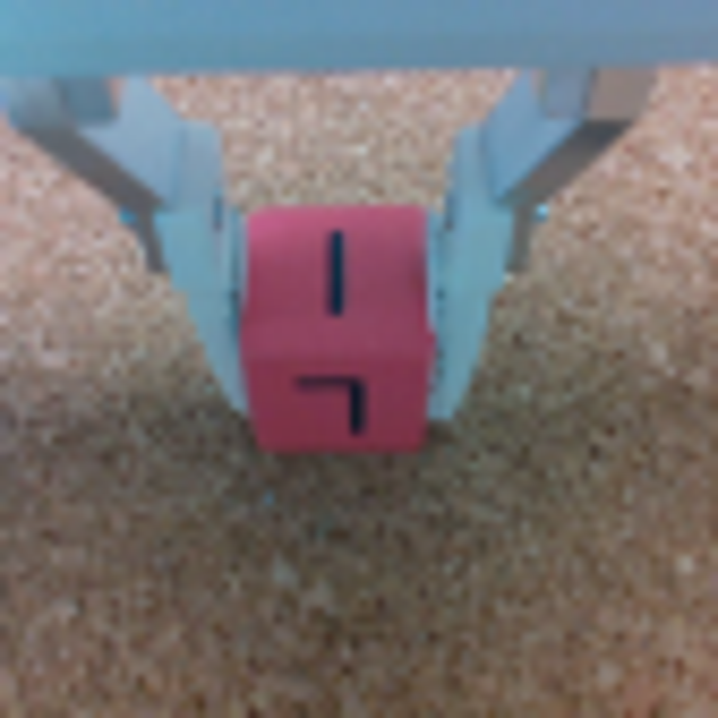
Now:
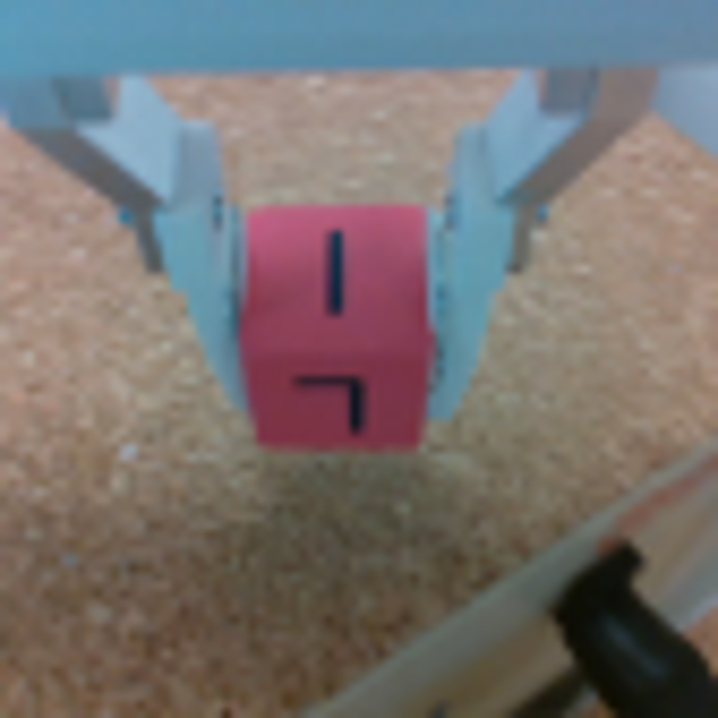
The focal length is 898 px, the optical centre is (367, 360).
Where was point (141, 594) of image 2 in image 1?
[331, 565]
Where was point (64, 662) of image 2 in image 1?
[228, 618]
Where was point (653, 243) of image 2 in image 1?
out of view
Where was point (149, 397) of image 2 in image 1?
hidden
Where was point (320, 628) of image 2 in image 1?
[537, 684]
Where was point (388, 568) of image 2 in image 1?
[645, 636]
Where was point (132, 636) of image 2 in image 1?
[309, 614]
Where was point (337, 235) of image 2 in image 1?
moved
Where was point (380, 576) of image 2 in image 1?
[631, 643]
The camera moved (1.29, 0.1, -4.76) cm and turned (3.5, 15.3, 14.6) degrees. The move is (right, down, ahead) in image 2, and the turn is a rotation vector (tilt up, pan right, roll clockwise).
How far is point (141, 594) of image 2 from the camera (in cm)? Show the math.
Match in image 1: (331, 565)
Lens distortion: small
Corrected for the turn = (331, 565) rotated by (-3.5, -15.3, -14.6) degrees = (147, 667)
Shift in y = 667 - 594 = 73 px
Pixels from centre = 667 - 360 = 307 px
Depth = (focal length * move down - pixels from centre * move ahead) / shift = (898 * 0.1 - 307 * (-4.76)) / 73 = (89.8 - (-1461.32)) / 73 = 1551.12 / 73 = 21.2 cm
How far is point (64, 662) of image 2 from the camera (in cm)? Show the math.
Match in image 1: (228, 618)
Lens distortion: small
Corrected for the turn = (228, 618) rotated by (-3.5, -15.3, -14.6) degrees = (49, 761)
Shift in y = 761 - 662 = 99 px
Pixels from centre = 761 - 360 = 401 px
Depth = (focal length * move down - pixels from centre * move ahead) / shift = (898 * 0.1 - 401 * (-4.76)) / 99 = (89.8 - (-1908.76)) / 99 = 1998.56 / 99 = 20.2 cm
